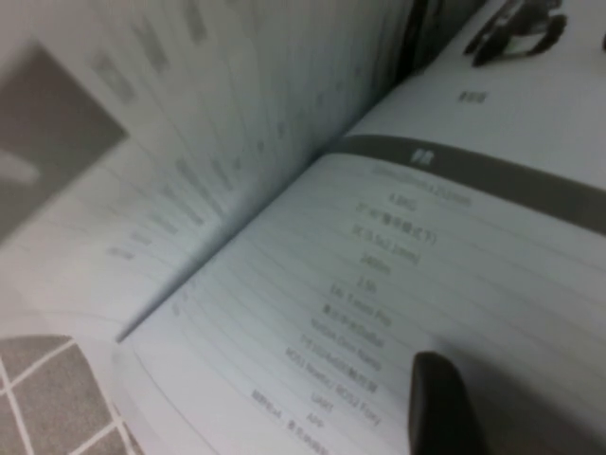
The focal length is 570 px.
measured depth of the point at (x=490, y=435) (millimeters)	125
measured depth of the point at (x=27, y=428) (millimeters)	246
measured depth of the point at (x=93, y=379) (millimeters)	247
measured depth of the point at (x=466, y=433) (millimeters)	87
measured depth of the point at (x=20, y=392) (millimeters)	255
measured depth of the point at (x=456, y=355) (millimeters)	133
